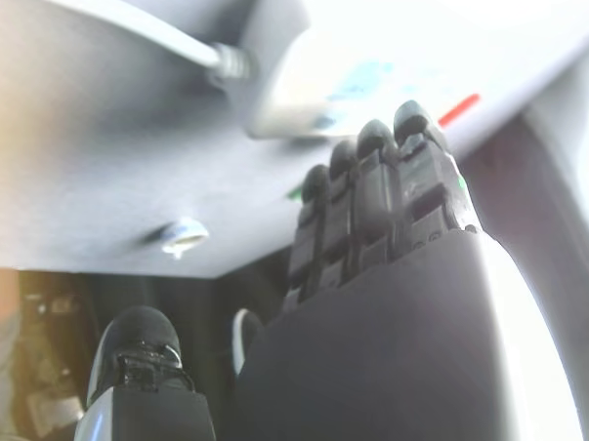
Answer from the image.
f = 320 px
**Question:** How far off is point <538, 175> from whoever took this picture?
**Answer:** 51.2 cm

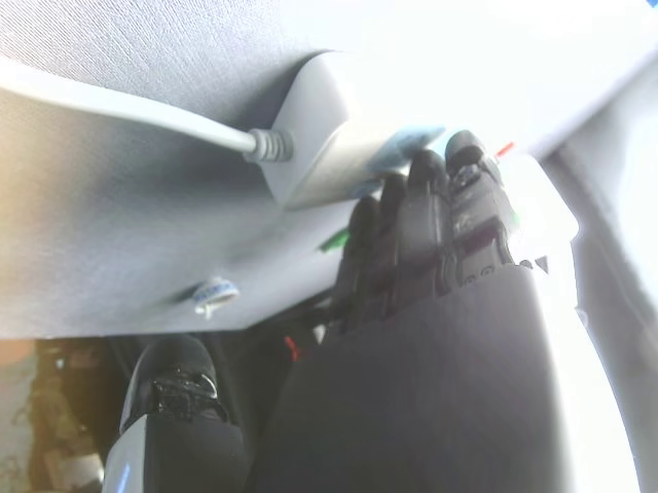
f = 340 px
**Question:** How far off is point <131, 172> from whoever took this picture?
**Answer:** 13.6 cm

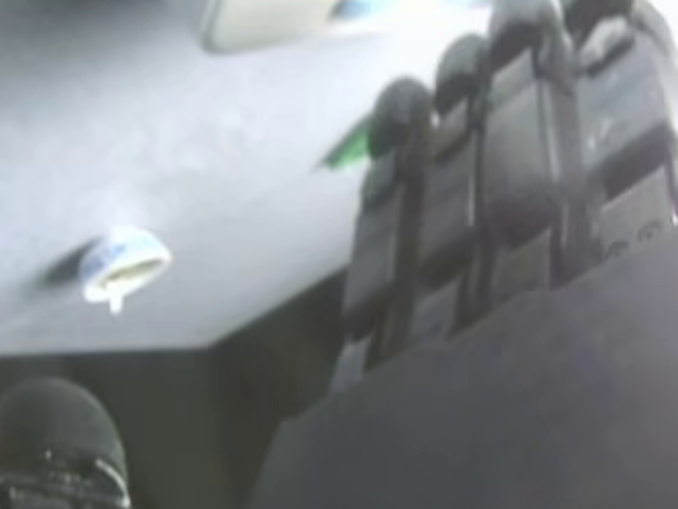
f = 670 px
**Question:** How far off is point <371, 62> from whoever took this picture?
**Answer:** 30.6 cm

